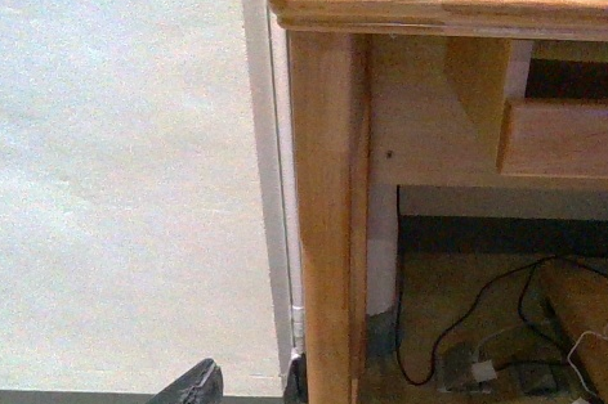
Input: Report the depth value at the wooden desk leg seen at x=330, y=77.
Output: 31.6 centimeters.
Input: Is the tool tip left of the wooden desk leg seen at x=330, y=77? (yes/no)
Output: No.
